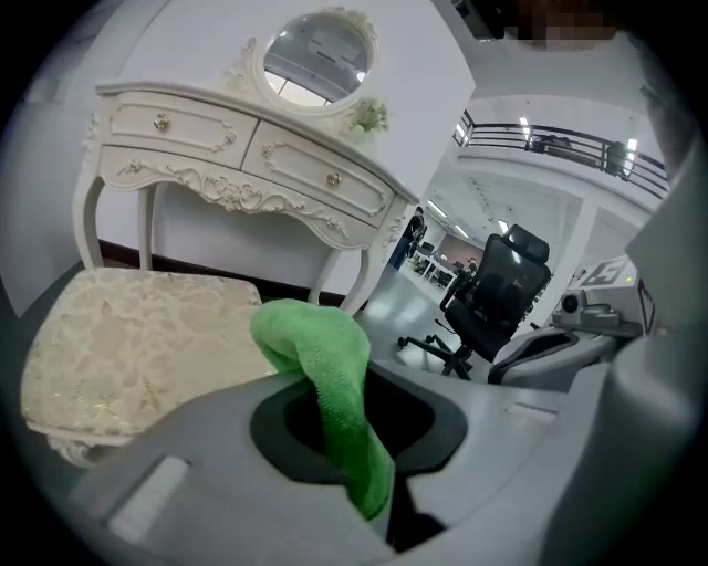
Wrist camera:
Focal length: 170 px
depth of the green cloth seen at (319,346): 8.2 centimetres
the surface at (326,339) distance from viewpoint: 8.6 centimetres
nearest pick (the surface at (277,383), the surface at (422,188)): The surface at (277,383)
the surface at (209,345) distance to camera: 15.6 centimetres
